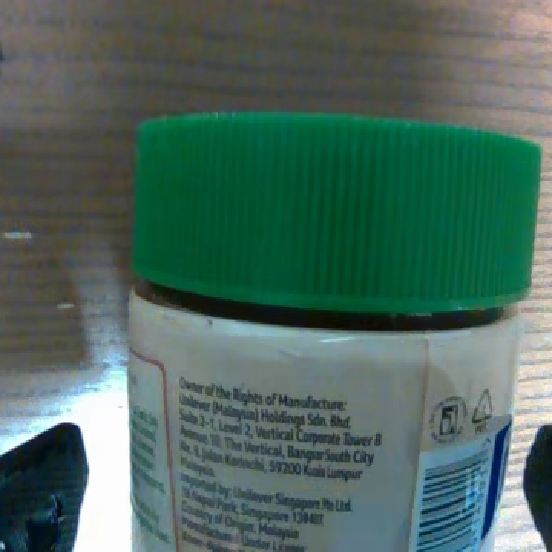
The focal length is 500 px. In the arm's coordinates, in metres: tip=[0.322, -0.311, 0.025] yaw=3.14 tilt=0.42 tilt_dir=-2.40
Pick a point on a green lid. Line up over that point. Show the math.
Green lid: pixel (379, 246)
Where the gripper would land: (259, 389)
Offset right in the image ≈ -0.001 m
Offset up in the image ≈ 0.043 m
Image right, in the arm's axes = (cos(yaw), sin(yaw)) = (cos(3.14), sin(3.14)) = (-1.000, 0.002)
Image up, in the arm's axes = (-sin(yaw), cos(yaw)) = (-0.002, -1.000)
Move = offset right * image right + offset up * image up = -0.001 * (-1.000, 0.002) + 0.043 * (-0.002, -1.000) = (0.001, -0.043) m
New position = tip + move = (0.322, -0.311) + (0.001, -0.043) = (0.323, -0.354) m
Length of the move = sqrt(0.001^2 + (-0.043)^2) = 0.043 m
Lined up already (within 0.02 m)? 0.043 >= 0.02, so no
